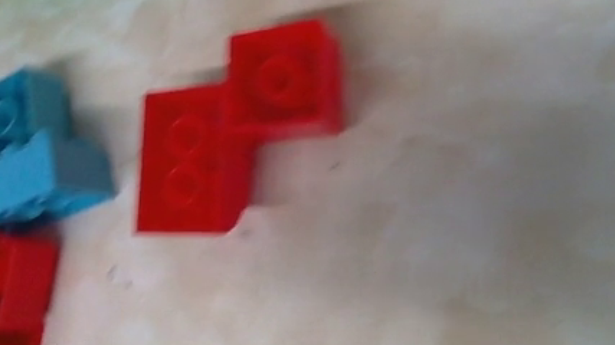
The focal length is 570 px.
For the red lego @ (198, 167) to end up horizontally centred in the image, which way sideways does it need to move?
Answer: right
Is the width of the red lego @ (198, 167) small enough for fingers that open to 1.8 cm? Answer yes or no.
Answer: no
